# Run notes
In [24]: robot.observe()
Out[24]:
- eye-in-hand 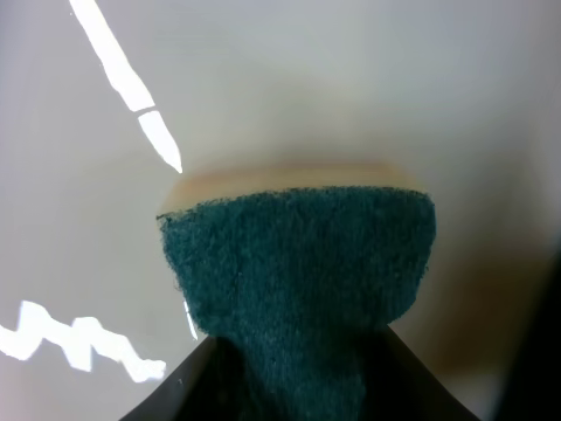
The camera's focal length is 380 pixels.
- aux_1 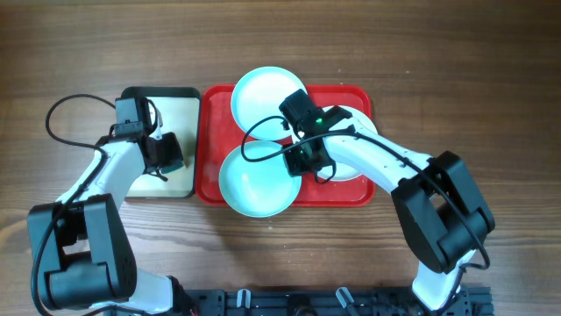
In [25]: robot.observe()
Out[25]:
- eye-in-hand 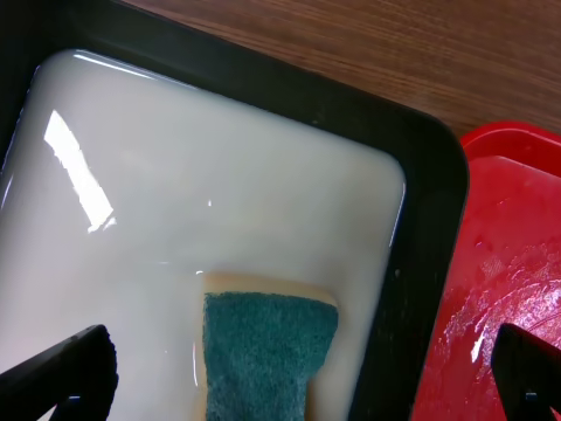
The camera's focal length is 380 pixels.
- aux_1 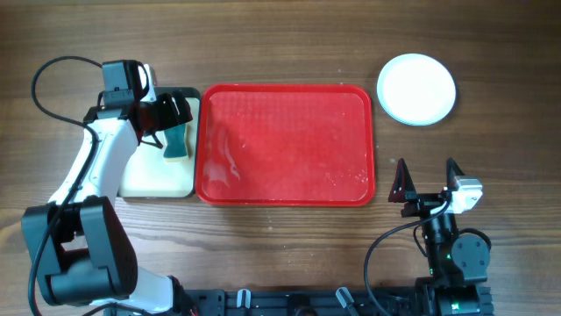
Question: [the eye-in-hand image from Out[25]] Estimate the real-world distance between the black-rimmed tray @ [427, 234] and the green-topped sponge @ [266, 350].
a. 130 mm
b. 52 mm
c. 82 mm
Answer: c

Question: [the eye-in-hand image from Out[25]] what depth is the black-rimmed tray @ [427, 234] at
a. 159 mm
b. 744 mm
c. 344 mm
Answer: a

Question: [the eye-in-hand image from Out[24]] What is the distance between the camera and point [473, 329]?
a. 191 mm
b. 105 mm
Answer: b

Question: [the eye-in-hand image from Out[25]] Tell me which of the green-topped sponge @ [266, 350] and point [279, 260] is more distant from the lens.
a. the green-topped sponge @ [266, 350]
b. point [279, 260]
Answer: b

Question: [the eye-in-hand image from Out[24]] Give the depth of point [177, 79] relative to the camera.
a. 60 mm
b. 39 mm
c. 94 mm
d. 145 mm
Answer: c

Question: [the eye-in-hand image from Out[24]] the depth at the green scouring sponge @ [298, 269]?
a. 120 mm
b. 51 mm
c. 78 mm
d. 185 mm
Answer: c

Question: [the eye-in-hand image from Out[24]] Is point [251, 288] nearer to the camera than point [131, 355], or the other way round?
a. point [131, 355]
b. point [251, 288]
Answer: b

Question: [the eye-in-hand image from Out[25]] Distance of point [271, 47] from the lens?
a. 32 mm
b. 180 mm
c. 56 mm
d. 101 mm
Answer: b

